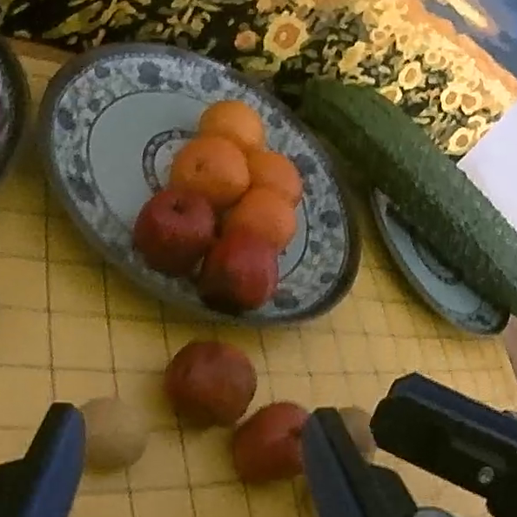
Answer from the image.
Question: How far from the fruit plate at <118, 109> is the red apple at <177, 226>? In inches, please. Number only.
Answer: 3.7

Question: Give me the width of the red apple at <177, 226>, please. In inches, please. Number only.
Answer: 1.2

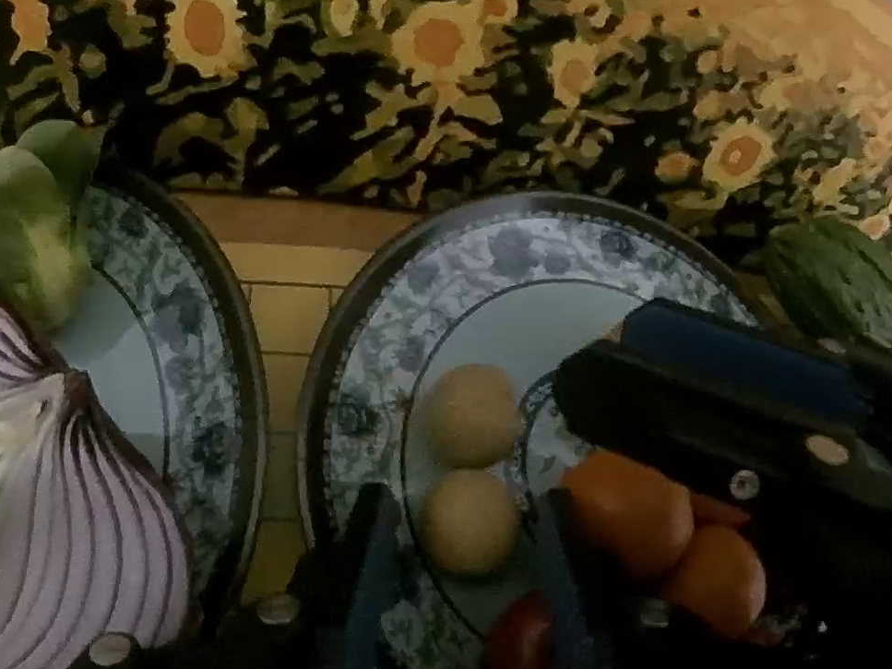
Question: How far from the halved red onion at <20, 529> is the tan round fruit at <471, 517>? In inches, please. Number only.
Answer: 3.6

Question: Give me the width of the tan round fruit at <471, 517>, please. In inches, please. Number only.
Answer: 0.9

